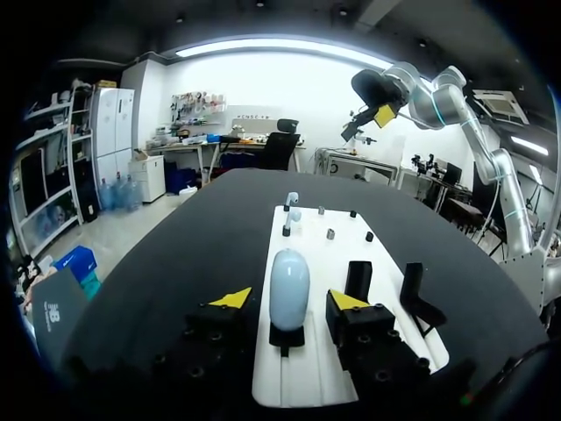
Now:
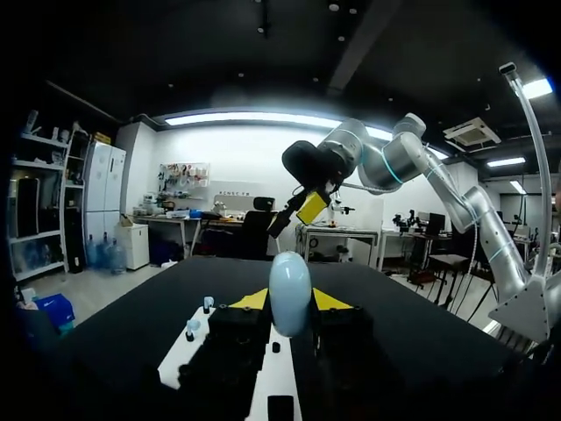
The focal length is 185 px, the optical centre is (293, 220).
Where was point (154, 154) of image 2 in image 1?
[165, 87]
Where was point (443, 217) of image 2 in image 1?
[459, 170]
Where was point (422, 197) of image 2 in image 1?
[442, 146]
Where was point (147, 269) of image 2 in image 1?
[164, 199]
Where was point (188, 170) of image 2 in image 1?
[203, 97]
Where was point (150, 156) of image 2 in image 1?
[161, 89]
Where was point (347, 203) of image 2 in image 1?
[370, 134]
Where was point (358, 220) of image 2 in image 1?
[378, 152]
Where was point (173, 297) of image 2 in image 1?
[236, 203]
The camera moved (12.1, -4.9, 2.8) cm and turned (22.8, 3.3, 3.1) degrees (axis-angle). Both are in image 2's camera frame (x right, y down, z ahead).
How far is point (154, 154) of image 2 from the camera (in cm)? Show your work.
In image 1: (165, 87)
Lens distortion: too large to triangulate
Depth ≈ 285.3 cm
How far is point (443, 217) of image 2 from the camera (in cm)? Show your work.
In image 1: (459, 170)
Lens distortion: too large to triangulate
Depth ≈ 314.6 cm
